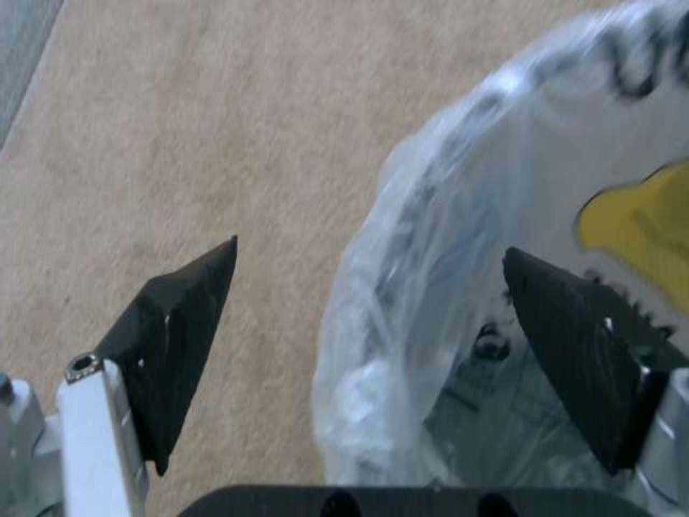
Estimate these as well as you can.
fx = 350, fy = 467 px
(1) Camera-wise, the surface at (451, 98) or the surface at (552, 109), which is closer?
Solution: the surface at (552, 109)
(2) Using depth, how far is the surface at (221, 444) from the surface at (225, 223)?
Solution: around 185mm
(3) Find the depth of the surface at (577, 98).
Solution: around 132mm
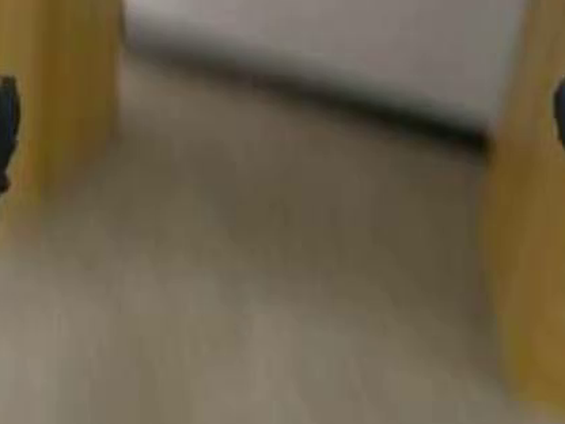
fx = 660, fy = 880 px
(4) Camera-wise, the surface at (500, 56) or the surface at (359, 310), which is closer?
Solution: the surface at (359, 310)
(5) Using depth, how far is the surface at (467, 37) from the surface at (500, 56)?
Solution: around 65mm
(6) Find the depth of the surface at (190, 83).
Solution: around 1261mm
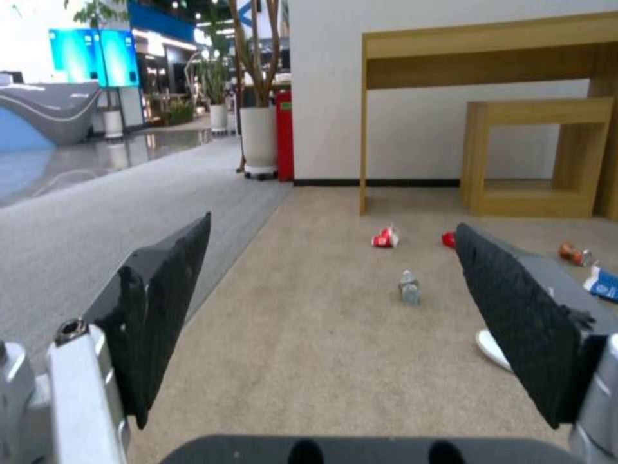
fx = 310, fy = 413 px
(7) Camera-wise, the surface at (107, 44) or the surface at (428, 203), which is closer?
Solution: the surface at (428, 203)
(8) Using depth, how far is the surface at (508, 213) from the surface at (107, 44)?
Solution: around 7702mm
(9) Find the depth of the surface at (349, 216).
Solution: around 1815mm
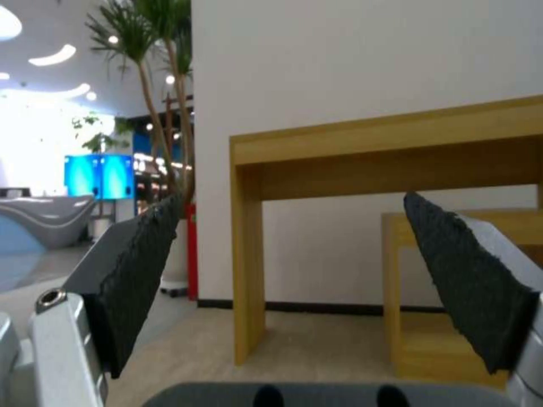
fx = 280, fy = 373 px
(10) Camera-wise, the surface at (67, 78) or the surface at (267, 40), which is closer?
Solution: the surface at (267, 40)
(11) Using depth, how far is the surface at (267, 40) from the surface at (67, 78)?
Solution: around 5363mm
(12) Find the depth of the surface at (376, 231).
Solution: around 1601mm
